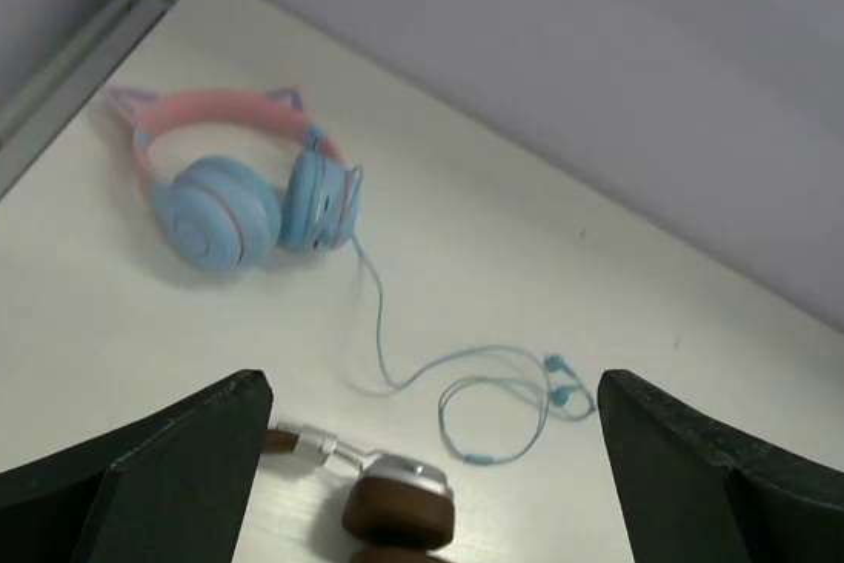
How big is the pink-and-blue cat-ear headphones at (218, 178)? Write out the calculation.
Real size ≈ 16.3 cm
Edges: (139, 177), (359, 182)
Size in the image = sqrt((359 - 139)^2 + (182 - 177)^2) = 220 px
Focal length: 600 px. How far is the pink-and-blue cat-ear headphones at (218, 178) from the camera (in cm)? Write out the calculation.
Depth = focal length * real size / size in the image = 600 * 16.3 / 220 = 44.5 cm
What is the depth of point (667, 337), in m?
0.712
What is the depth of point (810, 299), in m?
0.913
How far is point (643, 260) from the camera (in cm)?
76.4
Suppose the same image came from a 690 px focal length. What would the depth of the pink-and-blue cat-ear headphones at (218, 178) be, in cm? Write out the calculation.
Depth = focal length * real size / size in the image = 690 * 16.3 / 220 = 51.1 cm
